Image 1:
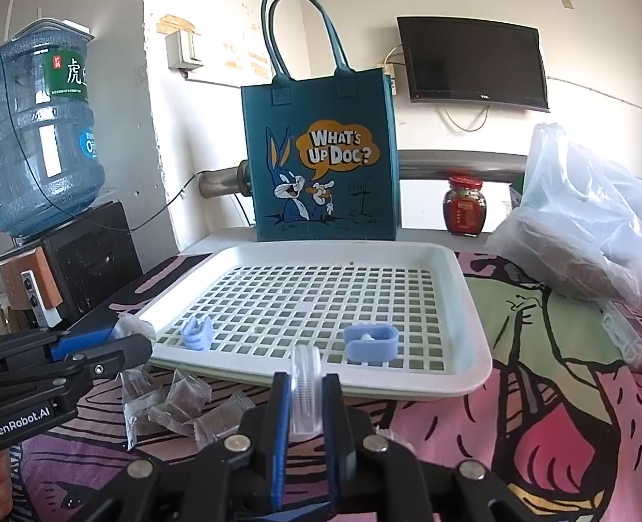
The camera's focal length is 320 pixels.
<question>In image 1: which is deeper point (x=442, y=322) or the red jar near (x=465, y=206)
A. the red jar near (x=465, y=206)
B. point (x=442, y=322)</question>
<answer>A</answer>
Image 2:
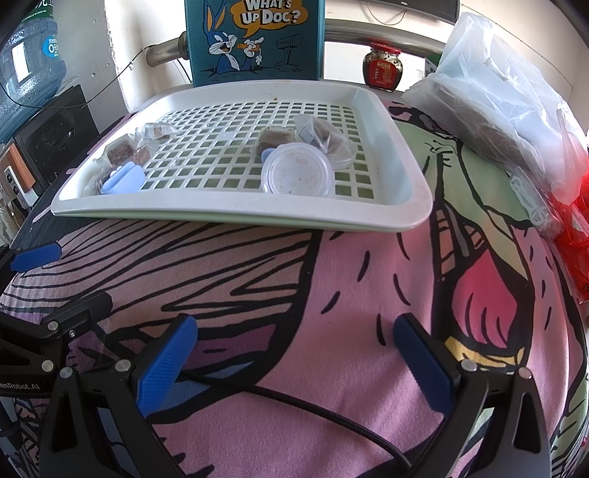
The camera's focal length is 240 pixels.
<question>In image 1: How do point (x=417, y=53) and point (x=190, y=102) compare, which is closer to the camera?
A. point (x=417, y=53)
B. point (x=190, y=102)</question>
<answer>B</answer>
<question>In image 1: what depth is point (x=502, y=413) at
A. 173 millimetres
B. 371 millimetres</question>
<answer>A</answer>
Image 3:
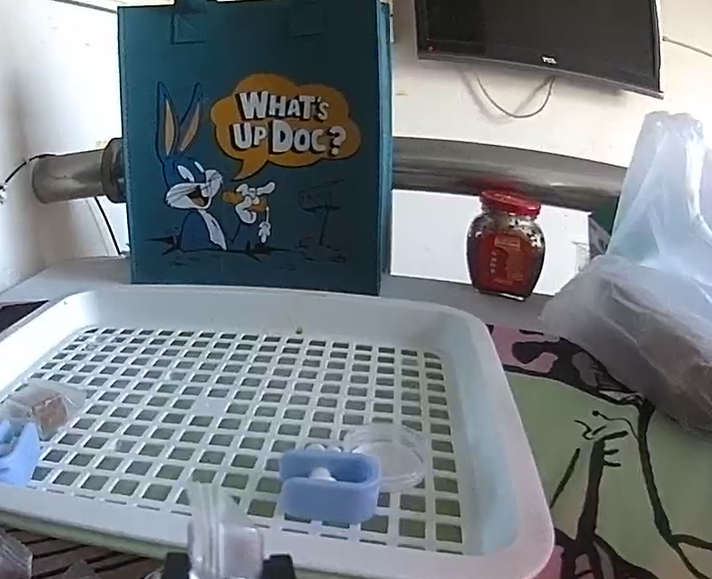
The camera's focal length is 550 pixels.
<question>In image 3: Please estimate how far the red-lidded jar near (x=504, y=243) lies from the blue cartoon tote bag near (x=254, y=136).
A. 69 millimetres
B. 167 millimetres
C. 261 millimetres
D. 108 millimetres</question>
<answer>C</answer>
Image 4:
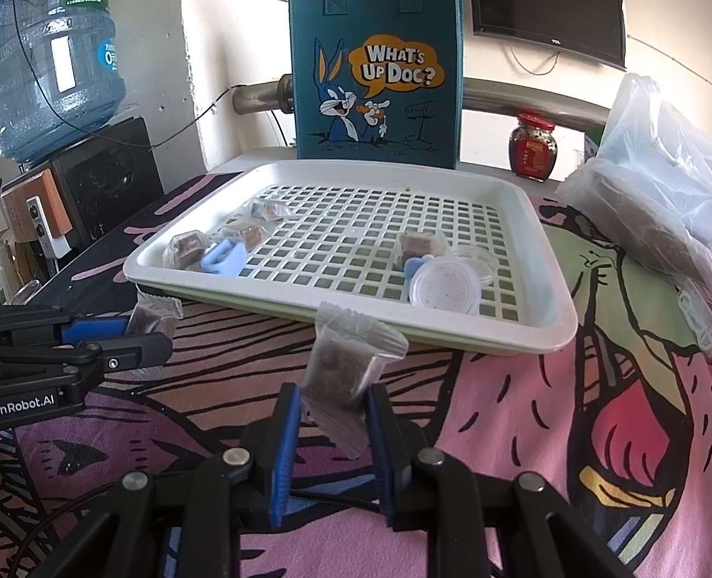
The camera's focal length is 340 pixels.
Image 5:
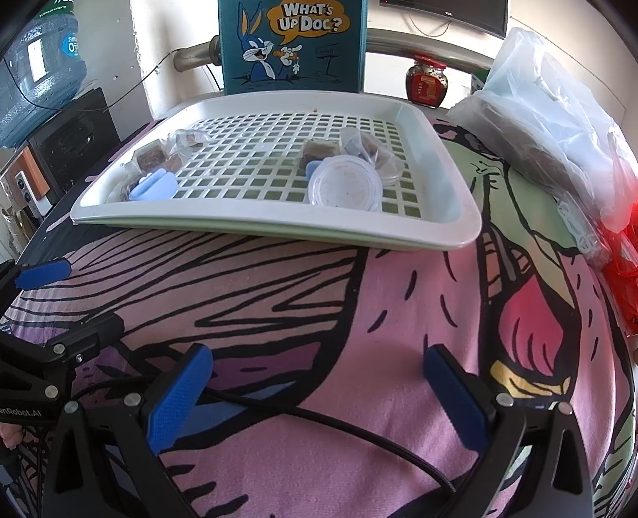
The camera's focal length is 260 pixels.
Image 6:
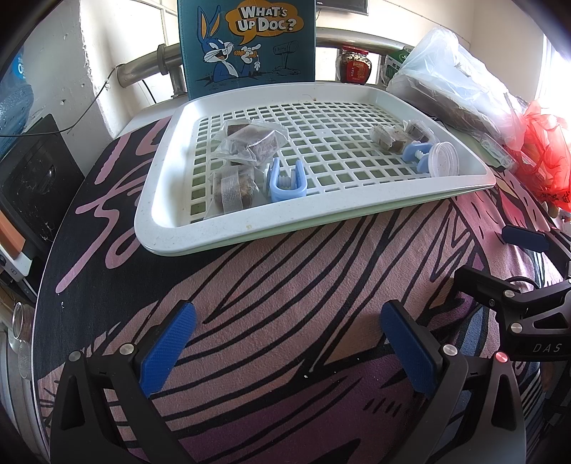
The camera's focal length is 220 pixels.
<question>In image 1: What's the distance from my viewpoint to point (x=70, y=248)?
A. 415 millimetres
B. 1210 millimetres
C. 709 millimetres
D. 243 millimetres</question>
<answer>A</answer>
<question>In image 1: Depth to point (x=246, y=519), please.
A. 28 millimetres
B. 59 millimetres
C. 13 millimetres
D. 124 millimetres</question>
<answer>D</answer>
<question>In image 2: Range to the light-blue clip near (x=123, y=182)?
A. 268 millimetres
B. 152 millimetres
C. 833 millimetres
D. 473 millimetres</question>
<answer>B</answer>
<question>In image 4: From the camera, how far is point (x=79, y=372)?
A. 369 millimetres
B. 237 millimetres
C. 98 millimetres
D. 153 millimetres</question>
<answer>C</answer>
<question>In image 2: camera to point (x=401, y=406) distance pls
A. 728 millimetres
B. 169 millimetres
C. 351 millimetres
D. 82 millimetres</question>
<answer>D</answer>
